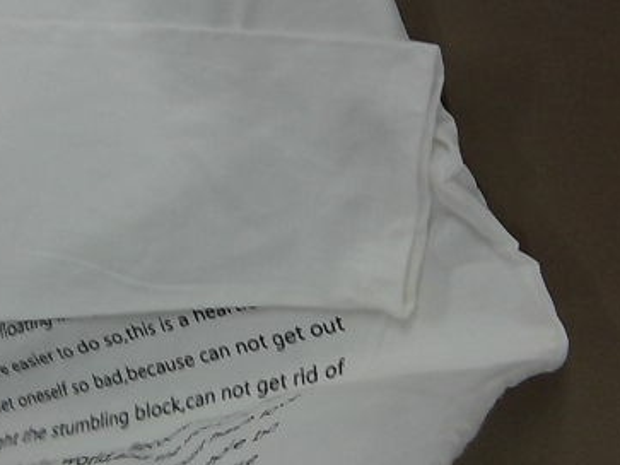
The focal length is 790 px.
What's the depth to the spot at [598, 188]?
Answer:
35.0 centimetres
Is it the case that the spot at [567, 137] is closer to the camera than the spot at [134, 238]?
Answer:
yes
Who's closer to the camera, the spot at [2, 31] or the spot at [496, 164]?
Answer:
the spot at [496, 164]
